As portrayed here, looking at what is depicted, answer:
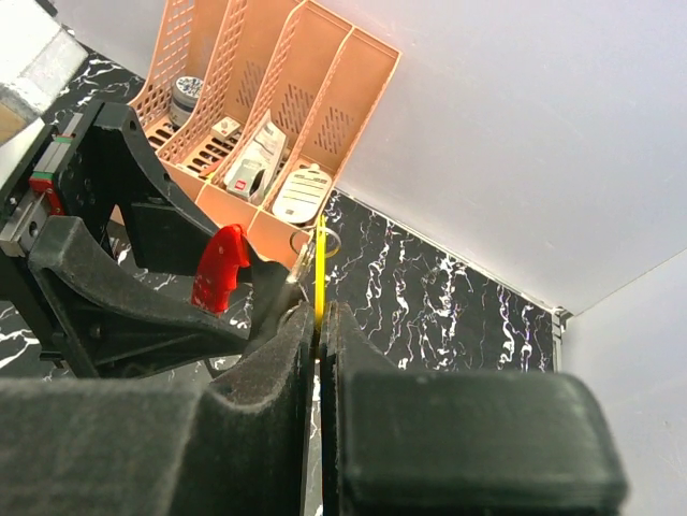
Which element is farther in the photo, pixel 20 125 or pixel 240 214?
pixel 240 214

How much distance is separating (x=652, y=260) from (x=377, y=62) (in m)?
0.597

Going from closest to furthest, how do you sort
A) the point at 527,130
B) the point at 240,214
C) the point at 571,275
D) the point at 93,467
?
the point at 93,467
the point at 240,214
the point at 527,130
the point at 571,275

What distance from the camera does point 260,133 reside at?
0.737m

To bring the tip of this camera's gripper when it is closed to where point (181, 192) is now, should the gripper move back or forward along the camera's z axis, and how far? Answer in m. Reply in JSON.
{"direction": "forward", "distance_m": 0.078}

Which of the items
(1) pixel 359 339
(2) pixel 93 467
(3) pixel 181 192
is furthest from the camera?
(3) pixel 181 192

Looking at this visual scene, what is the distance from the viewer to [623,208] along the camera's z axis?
2.327 feet

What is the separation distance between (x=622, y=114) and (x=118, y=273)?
0.711 m

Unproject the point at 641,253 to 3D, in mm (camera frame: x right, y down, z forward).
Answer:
(533, -16, 750)

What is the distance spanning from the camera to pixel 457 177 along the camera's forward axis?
0.768m

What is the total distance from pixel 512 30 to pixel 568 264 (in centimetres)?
44.5

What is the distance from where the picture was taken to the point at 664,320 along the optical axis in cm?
66.7

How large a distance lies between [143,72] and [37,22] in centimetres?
77.7

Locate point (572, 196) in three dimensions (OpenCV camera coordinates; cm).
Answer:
(39.4, -11.3, 72.3)

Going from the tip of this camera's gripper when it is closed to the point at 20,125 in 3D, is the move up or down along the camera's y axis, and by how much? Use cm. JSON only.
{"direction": "up", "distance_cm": 5.7}

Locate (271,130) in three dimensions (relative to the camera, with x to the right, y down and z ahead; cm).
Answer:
(-13.2, -23.6, 75.9)

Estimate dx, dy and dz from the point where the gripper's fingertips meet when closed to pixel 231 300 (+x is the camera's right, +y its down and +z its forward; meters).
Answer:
(-0.149, 0.037, 0.440)

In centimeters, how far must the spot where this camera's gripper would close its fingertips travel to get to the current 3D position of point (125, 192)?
12.9

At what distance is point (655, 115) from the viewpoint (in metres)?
0.606

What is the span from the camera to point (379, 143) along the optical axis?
0.769 meters

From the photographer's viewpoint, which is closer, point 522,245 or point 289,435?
point 289,435

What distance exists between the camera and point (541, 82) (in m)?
0.627

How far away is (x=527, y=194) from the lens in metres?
0.747

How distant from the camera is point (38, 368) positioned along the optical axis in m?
0.447

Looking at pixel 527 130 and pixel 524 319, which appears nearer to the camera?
pixel 527 130

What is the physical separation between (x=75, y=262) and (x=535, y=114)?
0.686 meters
